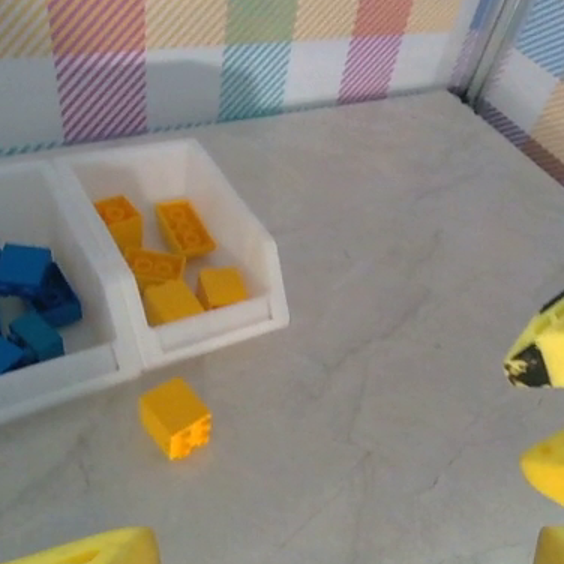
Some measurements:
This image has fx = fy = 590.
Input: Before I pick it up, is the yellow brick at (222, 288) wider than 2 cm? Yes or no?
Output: Yes
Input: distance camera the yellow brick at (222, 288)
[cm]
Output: 46.7 cm
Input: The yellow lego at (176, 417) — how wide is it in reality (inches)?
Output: 1.6 in
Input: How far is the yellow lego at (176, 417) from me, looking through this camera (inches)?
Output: 15.3 in
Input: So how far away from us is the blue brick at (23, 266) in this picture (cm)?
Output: 42.2 cm
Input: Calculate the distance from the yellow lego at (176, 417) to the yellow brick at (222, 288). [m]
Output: 0.122 m
